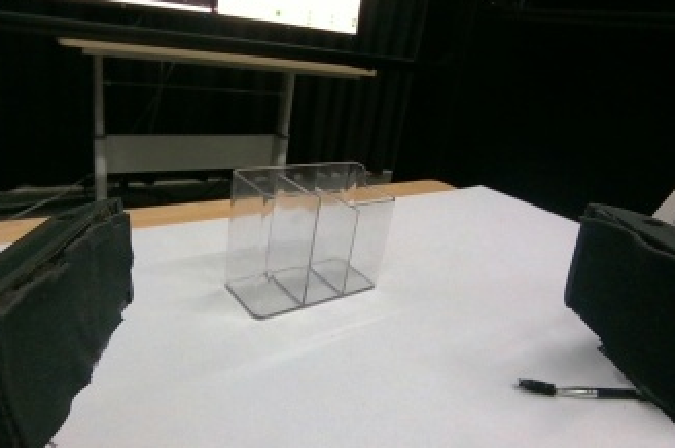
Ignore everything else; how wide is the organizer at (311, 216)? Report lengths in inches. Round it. 5 in.
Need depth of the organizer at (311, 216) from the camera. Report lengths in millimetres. 330 mm.
